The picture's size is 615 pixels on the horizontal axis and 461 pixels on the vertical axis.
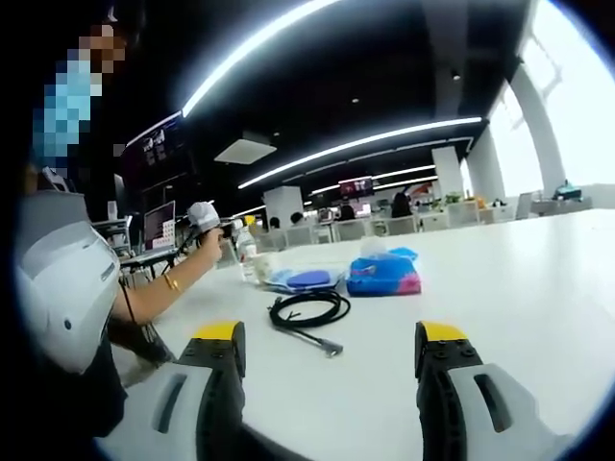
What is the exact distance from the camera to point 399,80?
2.253 meters

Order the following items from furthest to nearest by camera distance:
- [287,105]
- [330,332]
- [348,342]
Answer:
[287,105], [330,332], [348,342]

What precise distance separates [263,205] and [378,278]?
17.437ft

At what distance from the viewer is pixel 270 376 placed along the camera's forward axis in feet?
0.544

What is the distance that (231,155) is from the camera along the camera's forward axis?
3.594m

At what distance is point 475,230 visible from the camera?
0.835 metres

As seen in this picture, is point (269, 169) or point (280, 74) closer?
point (280, 74)

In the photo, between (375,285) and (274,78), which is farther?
(274,78)

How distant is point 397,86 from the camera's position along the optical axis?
2.422m

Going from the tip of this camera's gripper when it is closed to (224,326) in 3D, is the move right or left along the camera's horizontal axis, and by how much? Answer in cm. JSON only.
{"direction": "left", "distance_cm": 6.9}

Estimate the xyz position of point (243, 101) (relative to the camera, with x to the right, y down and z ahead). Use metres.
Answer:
(-1.181, -1.977, 2.414)

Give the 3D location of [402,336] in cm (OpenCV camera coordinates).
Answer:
(9.3, 12.1, 20.5)

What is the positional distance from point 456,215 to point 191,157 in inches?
122.54

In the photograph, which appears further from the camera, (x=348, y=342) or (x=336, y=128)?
(x=336, y=128)

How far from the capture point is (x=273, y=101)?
258.7cm

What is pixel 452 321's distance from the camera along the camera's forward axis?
20.2 cm

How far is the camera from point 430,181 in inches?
185.92

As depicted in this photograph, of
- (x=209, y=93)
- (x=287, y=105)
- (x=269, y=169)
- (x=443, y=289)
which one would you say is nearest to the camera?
(x=443, y=289)

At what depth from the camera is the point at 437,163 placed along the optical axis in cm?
448.0

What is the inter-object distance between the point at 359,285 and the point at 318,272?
0.166 m

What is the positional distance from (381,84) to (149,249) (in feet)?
11.116

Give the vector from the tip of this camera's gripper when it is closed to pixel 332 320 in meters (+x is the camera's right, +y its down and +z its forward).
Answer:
(0.004, 0.073, 0.155)

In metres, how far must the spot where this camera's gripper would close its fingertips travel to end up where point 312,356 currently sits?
0.112

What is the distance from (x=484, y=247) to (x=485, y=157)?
4.036m

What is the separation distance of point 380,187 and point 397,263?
5097 millimetres

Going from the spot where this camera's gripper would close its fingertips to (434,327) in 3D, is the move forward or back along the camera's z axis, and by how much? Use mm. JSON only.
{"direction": "back", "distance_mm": 42}

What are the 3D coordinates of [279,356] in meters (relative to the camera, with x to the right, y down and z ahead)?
(-0.051, 0.145, 0.204)
